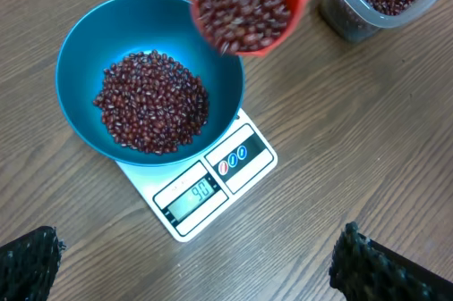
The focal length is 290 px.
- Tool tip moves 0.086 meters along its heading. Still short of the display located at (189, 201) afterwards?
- Yes
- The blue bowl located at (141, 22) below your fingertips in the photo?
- No.
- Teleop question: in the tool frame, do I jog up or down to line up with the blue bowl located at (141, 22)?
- Move the gripper up.
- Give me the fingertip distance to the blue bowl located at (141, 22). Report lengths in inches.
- Estimated at 10.5 inches.
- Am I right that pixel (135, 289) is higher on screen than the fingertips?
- No.
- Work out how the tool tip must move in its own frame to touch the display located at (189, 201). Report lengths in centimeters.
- You'd move 1.4 centimeters left, 12.8 centimeters down and 18.7 centimeters forward.
